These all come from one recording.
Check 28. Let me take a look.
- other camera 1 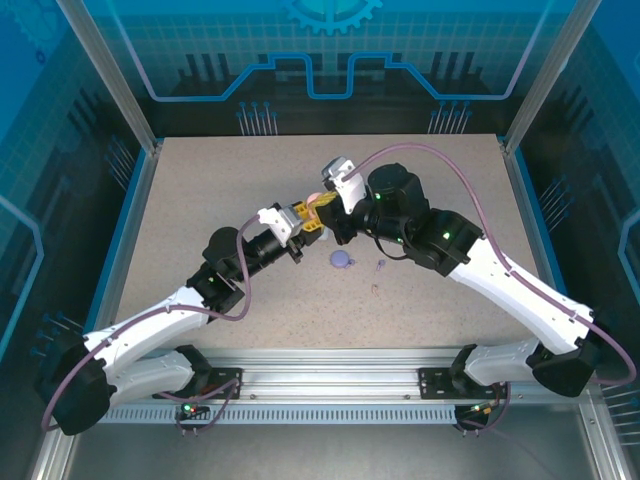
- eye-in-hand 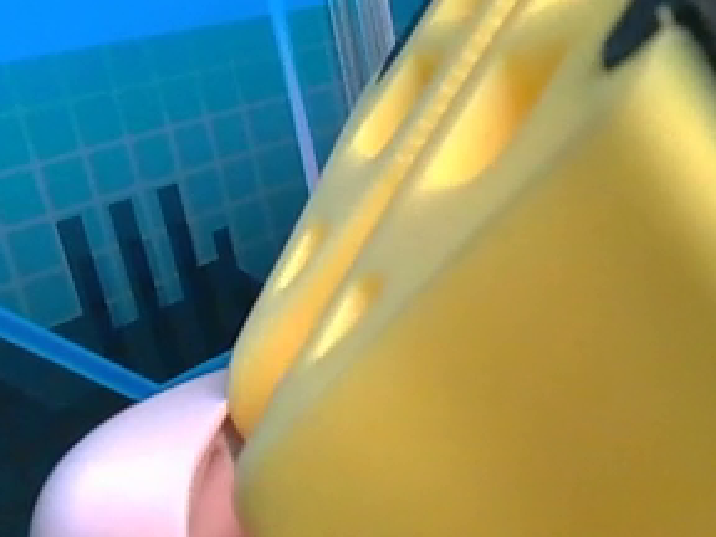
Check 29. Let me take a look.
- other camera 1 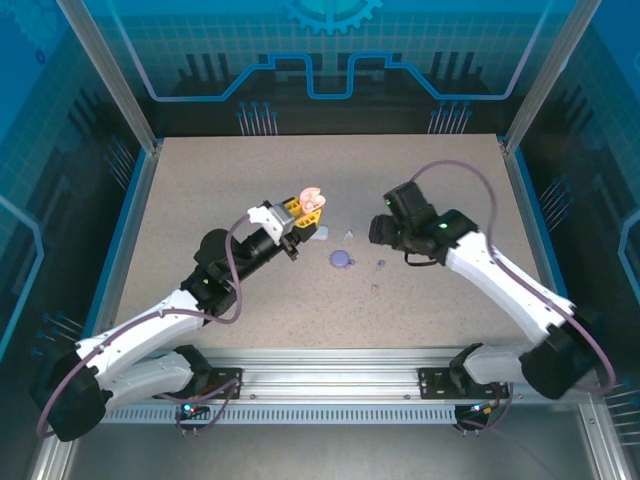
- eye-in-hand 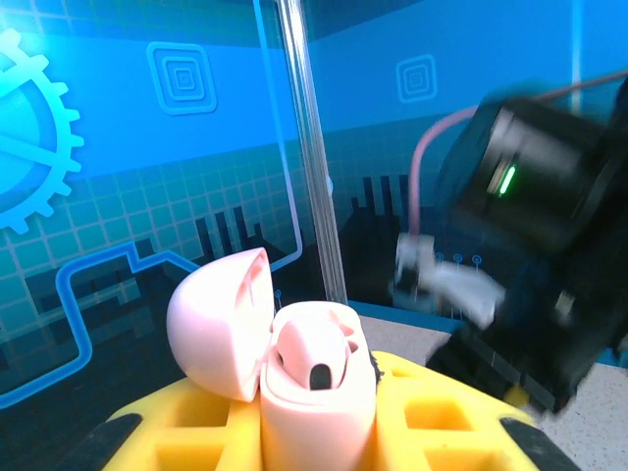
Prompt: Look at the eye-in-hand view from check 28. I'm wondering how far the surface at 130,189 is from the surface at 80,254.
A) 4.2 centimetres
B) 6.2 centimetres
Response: B

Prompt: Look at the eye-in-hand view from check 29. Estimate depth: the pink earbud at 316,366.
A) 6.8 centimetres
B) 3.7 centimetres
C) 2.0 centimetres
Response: A

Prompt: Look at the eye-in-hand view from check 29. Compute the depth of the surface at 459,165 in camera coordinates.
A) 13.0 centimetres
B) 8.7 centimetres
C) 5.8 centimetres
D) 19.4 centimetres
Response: D

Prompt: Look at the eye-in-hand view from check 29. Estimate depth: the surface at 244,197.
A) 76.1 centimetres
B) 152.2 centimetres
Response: A

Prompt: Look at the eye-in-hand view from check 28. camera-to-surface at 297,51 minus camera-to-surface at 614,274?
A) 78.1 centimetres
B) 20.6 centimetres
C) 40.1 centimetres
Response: A

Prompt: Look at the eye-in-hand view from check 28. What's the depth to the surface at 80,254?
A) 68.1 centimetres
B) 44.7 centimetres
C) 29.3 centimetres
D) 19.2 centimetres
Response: A

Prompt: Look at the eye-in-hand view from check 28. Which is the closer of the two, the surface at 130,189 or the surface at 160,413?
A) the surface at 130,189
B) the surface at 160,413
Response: B

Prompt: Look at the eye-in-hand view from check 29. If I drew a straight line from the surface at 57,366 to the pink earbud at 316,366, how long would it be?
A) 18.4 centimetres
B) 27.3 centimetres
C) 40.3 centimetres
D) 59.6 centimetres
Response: D

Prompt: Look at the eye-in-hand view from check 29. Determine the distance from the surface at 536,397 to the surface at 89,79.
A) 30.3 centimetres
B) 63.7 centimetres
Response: B

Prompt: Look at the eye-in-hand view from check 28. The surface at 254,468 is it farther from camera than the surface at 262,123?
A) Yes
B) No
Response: B

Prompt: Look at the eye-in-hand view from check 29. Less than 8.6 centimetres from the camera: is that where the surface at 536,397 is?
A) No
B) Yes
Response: A

